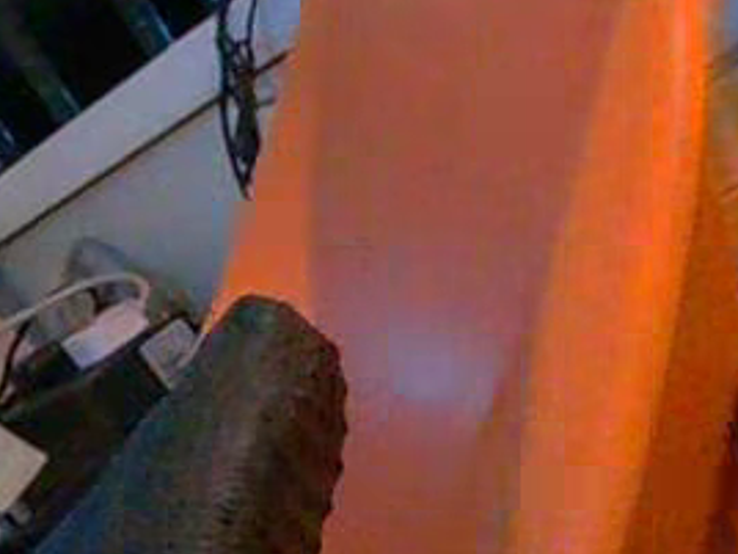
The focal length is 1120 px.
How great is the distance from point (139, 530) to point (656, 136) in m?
0.04

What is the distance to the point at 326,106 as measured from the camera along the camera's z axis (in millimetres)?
222

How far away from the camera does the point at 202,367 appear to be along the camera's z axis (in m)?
0.09

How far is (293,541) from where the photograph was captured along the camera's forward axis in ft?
0.26

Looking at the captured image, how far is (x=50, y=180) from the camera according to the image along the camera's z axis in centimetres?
73.1

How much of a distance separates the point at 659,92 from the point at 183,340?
2.093 ft

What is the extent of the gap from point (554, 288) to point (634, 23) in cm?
2.2

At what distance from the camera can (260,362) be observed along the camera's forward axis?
89 millimetres

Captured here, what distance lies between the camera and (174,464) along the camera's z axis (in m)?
0.08

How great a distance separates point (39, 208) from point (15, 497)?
0.19 metres

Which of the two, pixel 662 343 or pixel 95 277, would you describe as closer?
pixel 662 343

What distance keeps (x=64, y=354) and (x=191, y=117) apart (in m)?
0.17

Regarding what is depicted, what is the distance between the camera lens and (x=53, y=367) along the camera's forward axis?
27.68 inches

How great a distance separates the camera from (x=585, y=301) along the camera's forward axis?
3.04 inches

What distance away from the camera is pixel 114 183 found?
71.8 cm

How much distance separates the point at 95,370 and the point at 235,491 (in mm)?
623

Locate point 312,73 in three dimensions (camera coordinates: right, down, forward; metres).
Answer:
(-0.011, -0.042, 0.229)

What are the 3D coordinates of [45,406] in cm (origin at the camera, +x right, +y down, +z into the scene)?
(-19.3, 7.8, 68.3)

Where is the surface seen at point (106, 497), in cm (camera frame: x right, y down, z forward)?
(-1.7, 1.4, 7.4)
